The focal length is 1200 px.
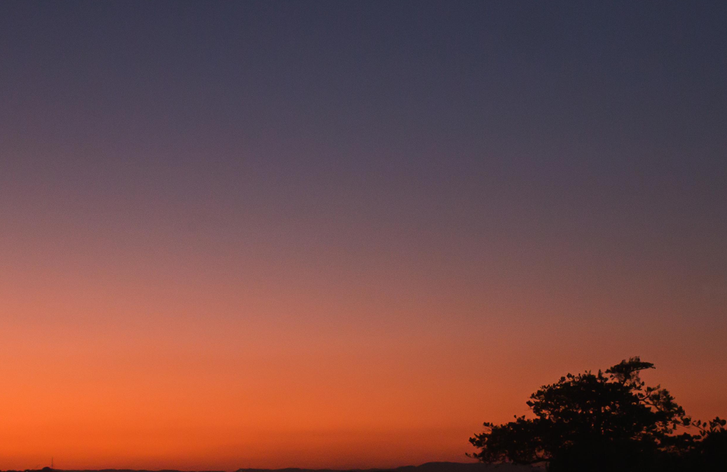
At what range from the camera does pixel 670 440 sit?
65.0 meters

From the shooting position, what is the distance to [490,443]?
215 ft

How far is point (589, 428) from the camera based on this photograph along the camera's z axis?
63818 millimetres

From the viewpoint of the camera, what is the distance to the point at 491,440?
215 ft
